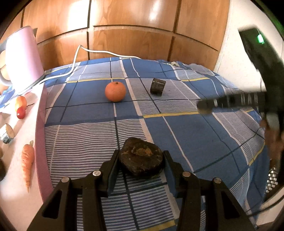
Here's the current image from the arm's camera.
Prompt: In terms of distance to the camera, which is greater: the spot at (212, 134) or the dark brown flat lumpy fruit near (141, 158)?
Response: The spot at (212, 134)

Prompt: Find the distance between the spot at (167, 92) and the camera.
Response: Approx. 24.7 cm

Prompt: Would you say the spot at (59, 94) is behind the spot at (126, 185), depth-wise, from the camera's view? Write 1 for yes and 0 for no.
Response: 1

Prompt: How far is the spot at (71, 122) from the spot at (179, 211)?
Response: Approx. 18.3 cm

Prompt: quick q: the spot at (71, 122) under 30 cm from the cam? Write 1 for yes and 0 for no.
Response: 1

